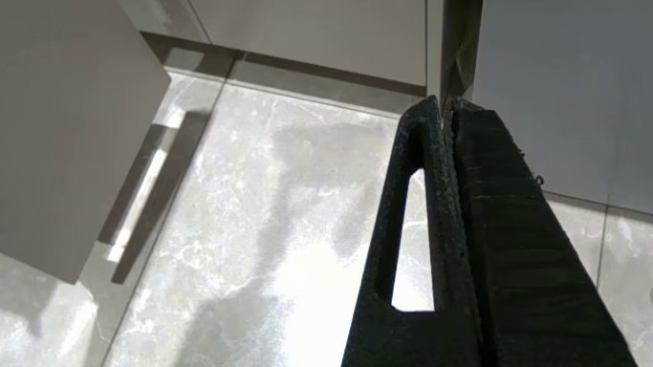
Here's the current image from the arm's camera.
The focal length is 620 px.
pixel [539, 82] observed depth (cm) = 60.6
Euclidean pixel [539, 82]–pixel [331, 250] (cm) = 39.7
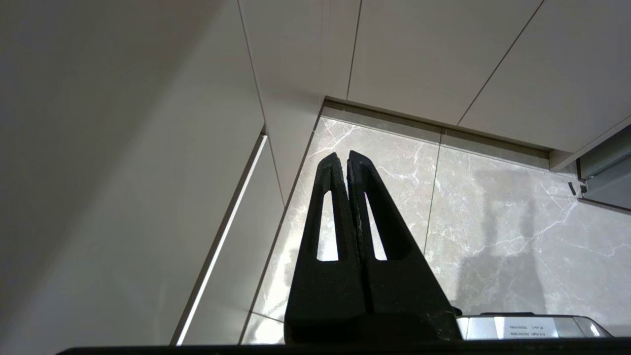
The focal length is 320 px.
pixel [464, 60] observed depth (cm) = 70.7
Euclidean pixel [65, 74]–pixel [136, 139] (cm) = 6.5
